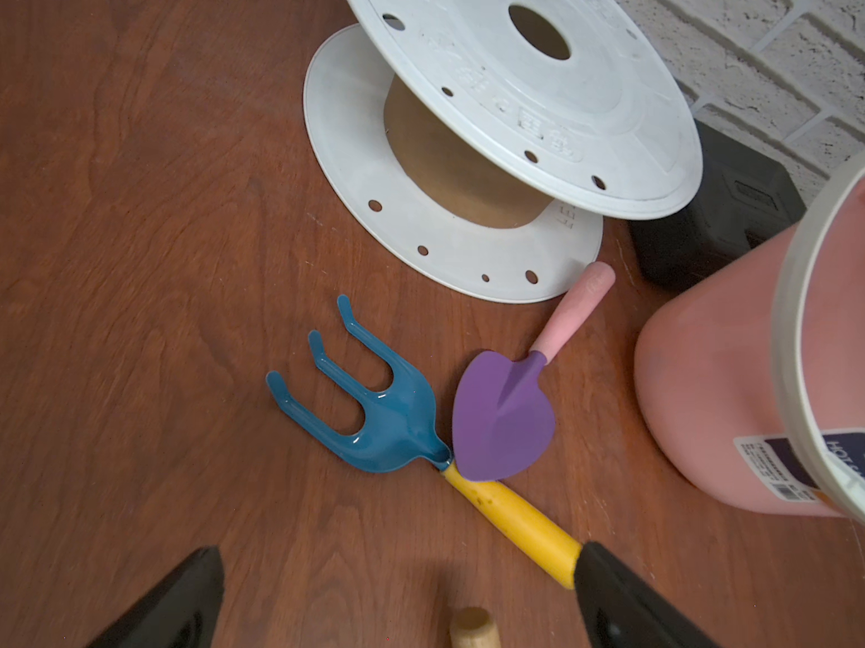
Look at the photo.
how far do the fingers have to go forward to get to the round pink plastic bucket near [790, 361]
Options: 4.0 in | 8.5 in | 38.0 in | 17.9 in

4.0 in

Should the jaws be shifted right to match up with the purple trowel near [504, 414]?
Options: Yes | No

Yes

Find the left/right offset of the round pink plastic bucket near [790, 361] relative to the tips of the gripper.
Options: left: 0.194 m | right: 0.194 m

right: 0.194 m

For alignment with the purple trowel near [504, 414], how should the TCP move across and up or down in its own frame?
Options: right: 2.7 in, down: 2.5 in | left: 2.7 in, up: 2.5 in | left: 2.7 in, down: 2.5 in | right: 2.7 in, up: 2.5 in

right: 2.7 in, down: 2.5 in

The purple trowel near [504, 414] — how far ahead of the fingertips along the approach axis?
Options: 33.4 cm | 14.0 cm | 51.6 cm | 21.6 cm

14.0 cm

